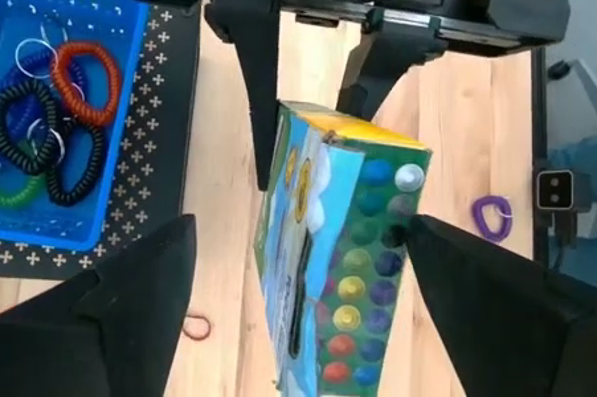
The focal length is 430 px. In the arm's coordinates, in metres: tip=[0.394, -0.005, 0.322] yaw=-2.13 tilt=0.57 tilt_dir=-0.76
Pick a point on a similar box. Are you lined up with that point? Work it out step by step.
Similar box: at (348, 167)
Where the gripper would land: (307, 237)
Offset right in the picture ≈ 0.005 m
Offset up in the picture ≈ 0.014 m
Picture right, in the arm's axes = (cos(yaw), sin(yaw)) = (cos(-2.13), sin(-2.13)) = (-0.531, -0.848)
Picture up, in the arm's axes = (-sin(yaw), cos(yaw)) = (0.848, -0.531)
Move = offset right × picture right + offset up × picture up = 0.005 × (-0.531, -0.848) + 0.014 × (0.848, -0.531) = (0.009, -0.012) m
Target = tip + move = (0.394, -0.005) + (0.009, -0.012) = (0.403, -0.017) m
Distance to move = √(0.009² + (-0.012)²) = 0.015 m
Lined up (within 0.02 m)? 0.015 < 0.02, so yes
